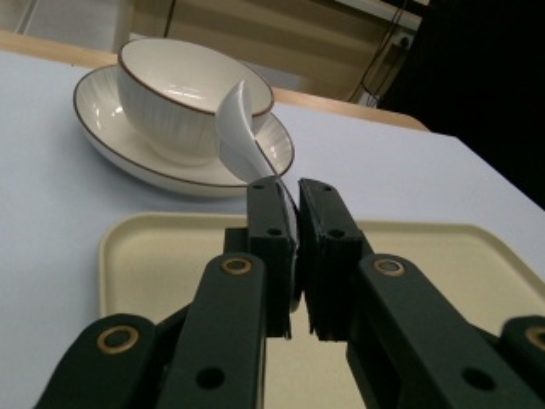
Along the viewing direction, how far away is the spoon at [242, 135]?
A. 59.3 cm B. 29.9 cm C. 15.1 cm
C

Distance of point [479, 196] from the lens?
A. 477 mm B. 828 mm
A

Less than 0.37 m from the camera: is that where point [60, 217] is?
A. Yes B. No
A

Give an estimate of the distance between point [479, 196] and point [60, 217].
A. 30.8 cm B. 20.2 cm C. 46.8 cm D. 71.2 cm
C

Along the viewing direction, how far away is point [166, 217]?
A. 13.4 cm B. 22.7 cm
B

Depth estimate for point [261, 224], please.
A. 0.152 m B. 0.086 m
B

